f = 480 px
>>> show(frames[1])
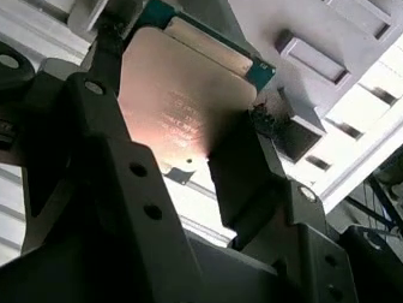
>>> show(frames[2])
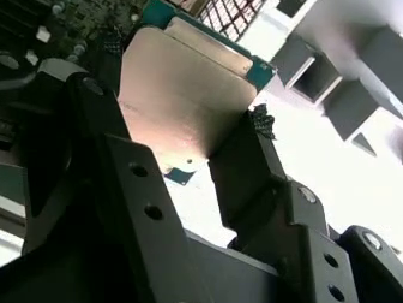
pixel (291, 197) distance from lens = 118 mm
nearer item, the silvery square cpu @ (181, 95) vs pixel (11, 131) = Pixel (11, 131)
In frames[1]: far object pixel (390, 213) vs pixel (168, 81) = Pixel (390, 213)
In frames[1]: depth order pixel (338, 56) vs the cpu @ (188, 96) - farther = Pixel (338, 56)
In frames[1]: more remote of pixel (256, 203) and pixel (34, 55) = Pixel (34, 55)
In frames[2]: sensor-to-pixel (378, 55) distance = 363 mm
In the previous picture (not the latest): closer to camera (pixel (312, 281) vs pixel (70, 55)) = Pixel (312, 281)
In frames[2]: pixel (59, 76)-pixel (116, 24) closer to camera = Pixel (59, 76)
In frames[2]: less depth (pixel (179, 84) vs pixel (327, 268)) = Pixel (327, 268)
